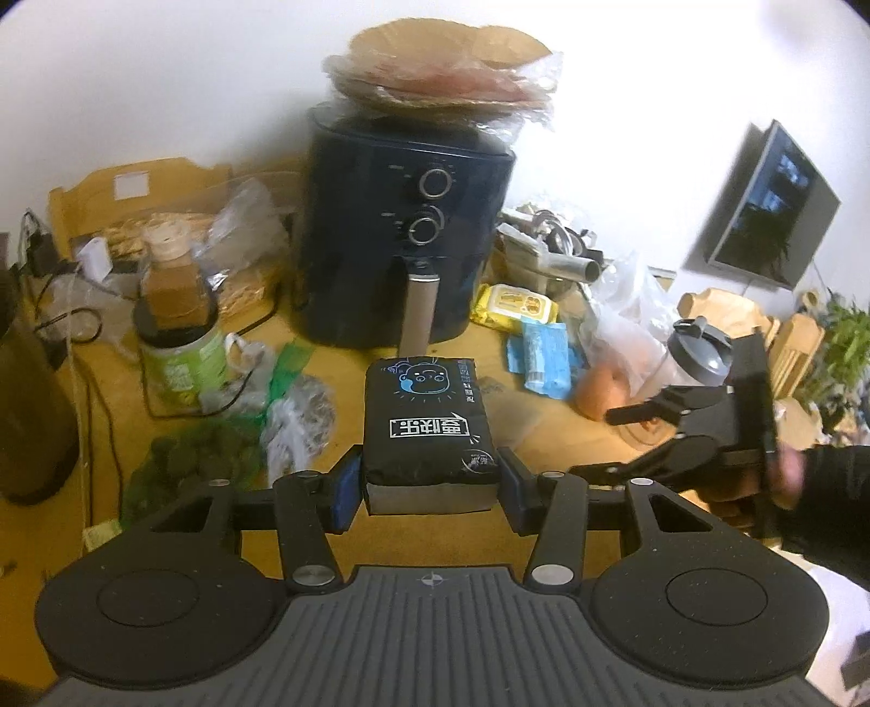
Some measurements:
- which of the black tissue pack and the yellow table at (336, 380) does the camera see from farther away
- the yellow table
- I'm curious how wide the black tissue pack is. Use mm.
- roughly 41 mm
